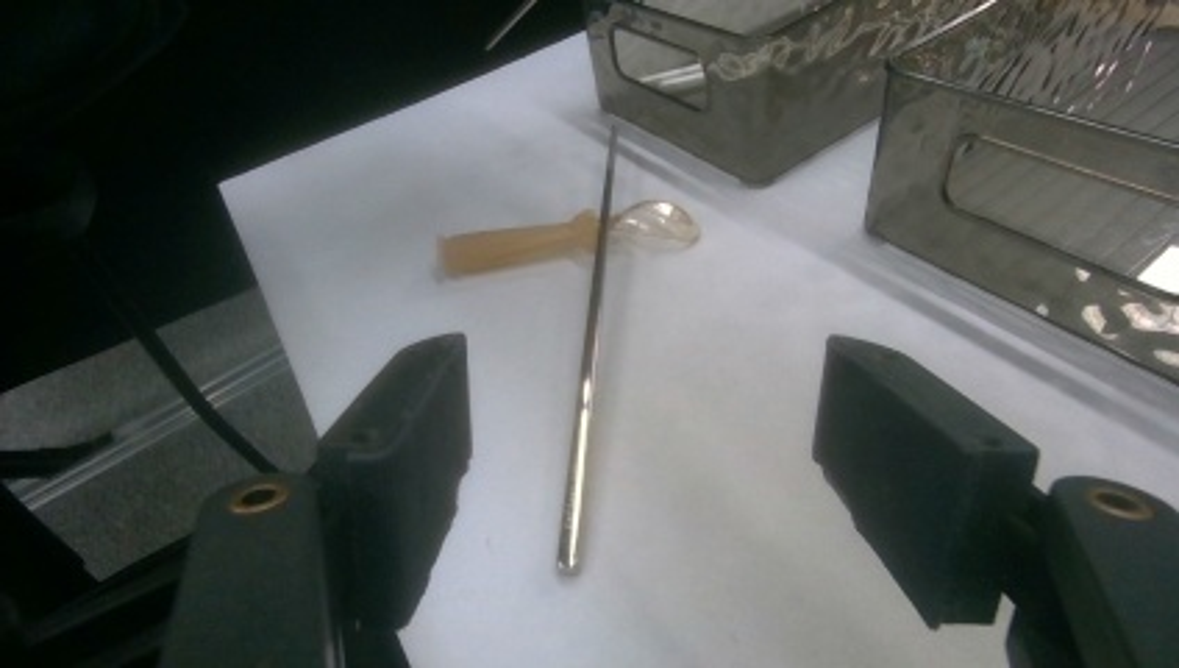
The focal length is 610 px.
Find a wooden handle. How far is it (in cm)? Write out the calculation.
Position in the image: (479, 251)
Endpoints: (439, 258), (593, 231)
Size in the image = √((593 - 439)² + (258 - 231)²) = 156 px
Physical size ≈ 7.7 cm
Distance = focal length · physical size / size in the image = 610 · 7.7 / 156 = 30.1 cm
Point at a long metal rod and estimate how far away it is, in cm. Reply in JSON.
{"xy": [574, 485], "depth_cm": 20.9}
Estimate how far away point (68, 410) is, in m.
1.300
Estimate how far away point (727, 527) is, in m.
0.190
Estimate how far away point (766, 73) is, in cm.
26.7
